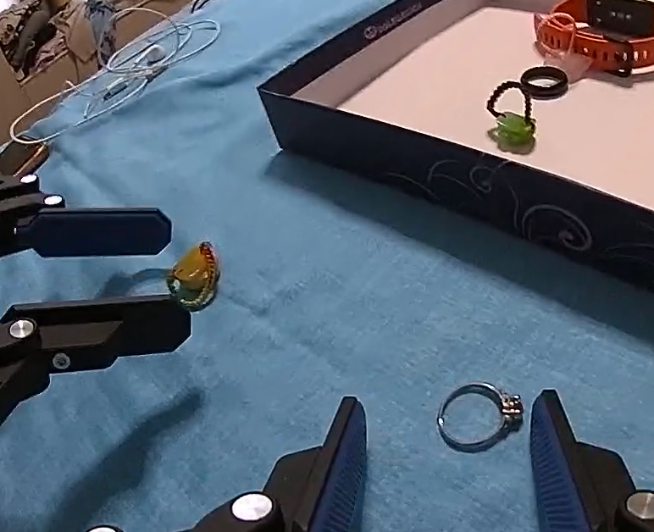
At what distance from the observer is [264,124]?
26.1 cm

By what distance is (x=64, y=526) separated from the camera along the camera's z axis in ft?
0.465

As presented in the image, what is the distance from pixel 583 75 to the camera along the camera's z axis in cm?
21.2

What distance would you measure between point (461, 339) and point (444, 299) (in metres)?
0.016

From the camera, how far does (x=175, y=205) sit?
234mm

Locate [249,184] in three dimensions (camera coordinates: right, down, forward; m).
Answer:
(-0.035, -0.036, 0.228)

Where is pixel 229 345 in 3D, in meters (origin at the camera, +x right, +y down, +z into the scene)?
(-0.033, 0.026, 0.169)

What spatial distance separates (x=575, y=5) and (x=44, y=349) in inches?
11.19

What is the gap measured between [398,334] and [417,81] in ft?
0.486

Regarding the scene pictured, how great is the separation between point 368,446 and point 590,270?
0.276 ft

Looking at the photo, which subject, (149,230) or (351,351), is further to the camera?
(149,230)

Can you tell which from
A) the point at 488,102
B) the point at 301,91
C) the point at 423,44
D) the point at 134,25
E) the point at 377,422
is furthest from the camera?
the point at 134,25

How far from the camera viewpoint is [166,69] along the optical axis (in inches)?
14.61

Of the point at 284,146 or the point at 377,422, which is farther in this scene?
the point at 284,146

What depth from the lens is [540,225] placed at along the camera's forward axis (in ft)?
0.486

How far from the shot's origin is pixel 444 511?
113 mm

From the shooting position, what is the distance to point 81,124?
13.77 inches
